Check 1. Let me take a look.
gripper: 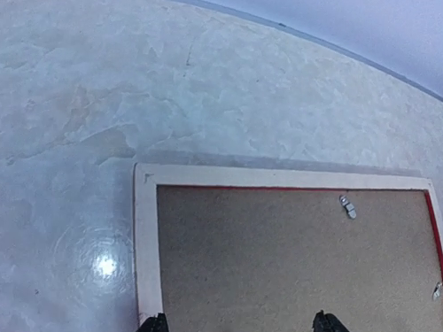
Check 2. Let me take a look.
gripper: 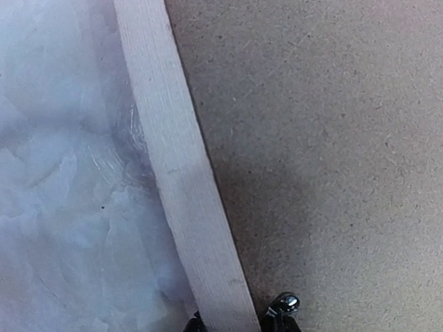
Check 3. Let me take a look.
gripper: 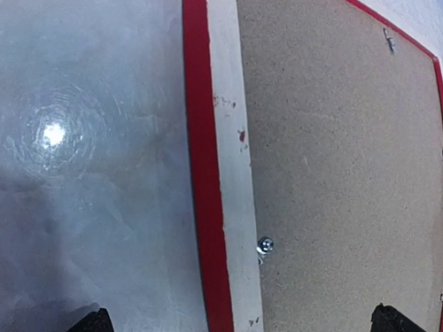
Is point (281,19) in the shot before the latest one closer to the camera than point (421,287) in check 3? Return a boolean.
true

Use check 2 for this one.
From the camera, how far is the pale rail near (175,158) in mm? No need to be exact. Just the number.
96

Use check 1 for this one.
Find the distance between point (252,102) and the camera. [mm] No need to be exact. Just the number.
292

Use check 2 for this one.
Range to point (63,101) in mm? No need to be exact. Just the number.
102

